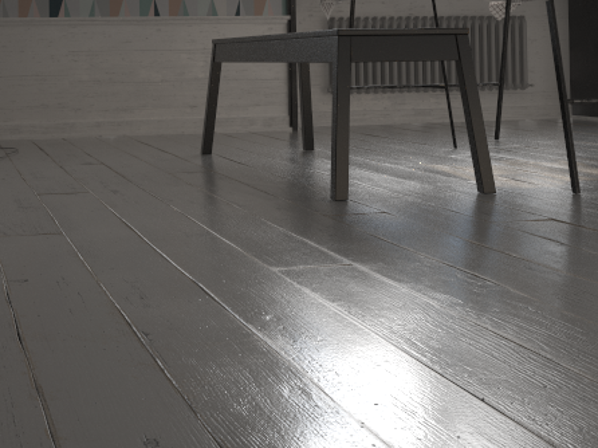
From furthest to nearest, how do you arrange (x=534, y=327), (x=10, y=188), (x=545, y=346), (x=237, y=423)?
(x=10, y=188) → (x=534, y=327) → (x=545, y=346) → (x=237, y=423)

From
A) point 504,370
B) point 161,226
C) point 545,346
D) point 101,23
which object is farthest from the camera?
point 101,23

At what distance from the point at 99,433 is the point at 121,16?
4.78 m

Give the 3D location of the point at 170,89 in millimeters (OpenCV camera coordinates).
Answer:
(-647, -675, 5954)

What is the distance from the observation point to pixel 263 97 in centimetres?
610

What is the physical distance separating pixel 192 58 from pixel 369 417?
480cm

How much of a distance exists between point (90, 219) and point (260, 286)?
0.99 meters

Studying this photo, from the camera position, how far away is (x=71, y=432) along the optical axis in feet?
4.18

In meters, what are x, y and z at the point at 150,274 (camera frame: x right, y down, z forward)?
(-0.27, 0.09, 2.17)

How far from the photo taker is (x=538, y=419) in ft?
4.30

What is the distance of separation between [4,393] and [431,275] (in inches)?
35.9

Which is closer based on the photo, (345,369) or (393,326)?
(345,369)

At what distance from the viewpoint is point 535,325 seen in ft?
5.69

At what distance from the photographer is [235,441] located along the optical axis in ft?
4.04

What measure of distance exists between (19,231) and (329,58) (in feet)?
3.37

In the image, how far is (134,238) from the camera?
8.52ft

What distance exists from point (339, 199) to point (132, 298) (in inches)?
50.8

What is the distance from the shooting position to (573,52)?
6.86 metres

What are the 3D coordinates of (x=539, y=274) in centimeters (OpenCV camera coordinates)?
(42, 8, 212)

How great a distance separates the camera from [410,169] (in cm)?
400

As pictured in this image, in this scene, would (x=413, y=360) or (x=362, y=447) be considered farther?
(x=413, y=360)

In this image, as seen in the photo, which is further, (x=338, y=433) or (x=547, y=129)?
(x=547, y=129)

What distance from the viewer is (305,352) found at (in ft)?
5.23
